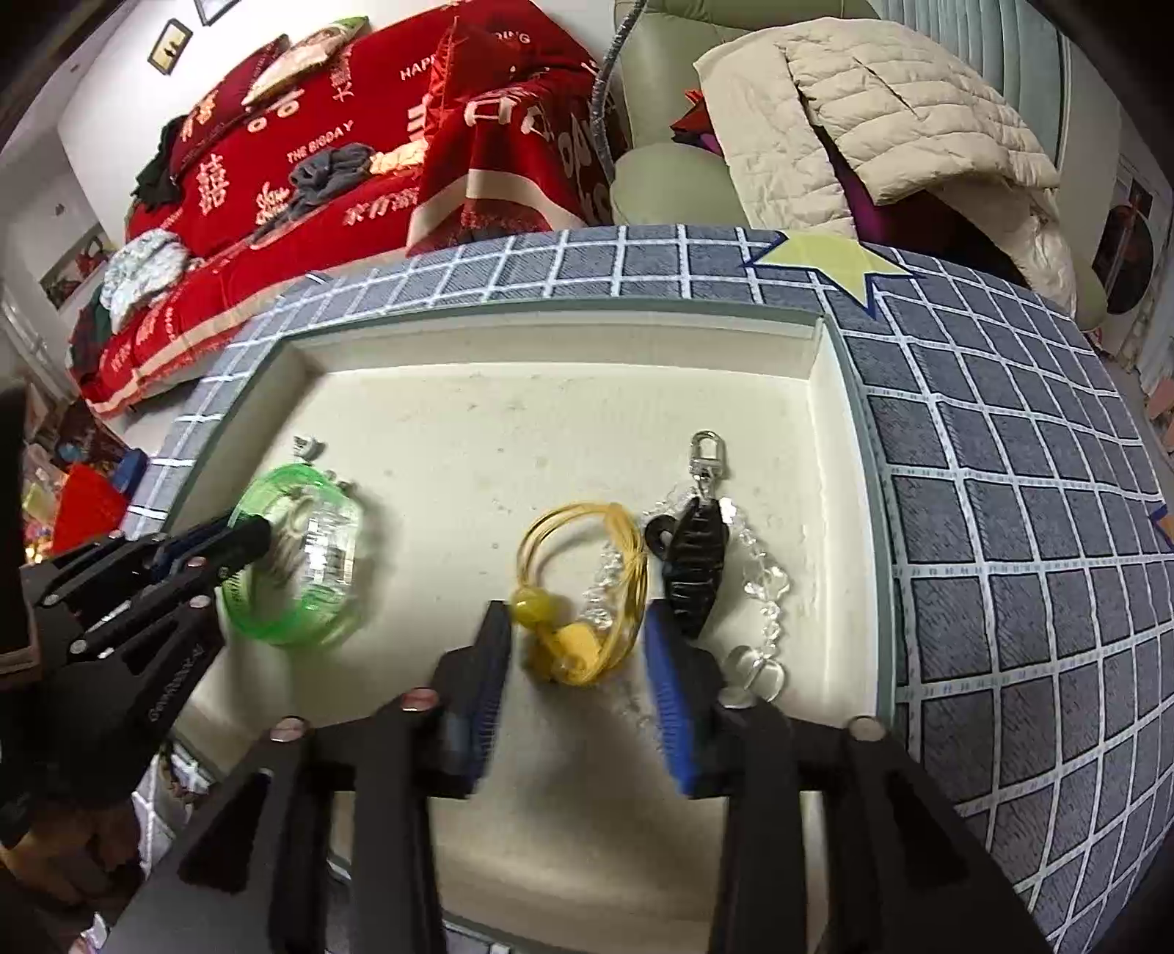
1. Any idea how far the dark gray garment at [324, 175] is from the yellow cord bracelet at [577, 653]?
54.7in
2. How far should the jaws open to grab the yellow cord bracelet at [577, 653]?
1.6in
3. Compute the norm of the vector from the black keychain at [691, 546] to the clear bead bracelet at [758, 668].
1.7in
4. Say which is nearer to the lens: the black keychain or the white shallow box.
the black keychain
